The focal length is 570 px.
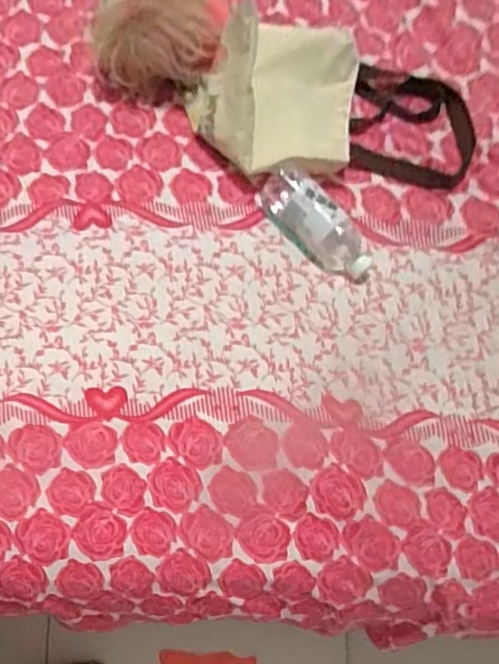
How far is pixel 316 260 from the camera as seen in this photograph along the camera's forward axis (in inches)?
35.75

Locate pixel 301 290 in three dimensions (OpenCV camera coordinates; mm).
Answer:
(61, -40, 877)

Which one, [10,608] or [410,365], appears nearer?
[10,608]

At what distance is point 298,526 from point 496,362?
362 millimetres

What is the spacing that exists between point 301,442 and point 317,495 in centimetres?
7.0

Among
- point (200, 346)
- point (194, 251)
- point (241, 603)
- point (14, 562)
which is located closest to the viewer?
point (14, 562)

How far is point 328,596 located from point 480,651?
846 millimetres

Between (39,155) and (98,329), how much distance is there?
0.973 feet

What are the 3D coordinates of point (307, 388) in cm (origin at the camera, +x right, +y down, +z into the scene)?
(7.1, 8.7, 80.4)

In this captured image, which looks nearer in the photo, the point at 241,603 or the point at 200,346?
the point at 241,603

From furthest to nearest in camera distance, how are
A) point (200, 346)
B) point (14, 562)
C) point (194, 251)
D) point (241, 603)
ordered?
point (194, 251)
point (200, 346)
point (241, 603)
point (14, 562)

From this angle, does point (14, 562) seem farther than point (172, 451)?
No

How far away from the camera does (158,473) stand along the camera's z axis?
69.4 cm

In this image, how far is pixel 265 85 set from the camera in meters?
1.01

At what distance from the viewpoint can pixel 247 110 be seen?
907mm

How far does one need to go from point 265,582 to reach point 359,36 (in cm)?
87.1

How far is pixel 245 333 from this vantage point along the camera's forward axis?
0.81 m

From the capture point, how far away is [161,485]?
690 mm

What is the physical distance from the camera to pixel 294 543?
2.293 ft

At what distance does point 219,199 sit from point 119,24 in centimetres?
26.4

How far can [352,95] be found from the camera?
104.5cm

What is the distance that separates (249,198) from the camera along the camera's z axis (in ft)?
3.08

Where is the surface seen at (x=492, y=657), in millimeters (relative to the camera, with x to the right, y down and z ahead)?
(550, 749, 1293)
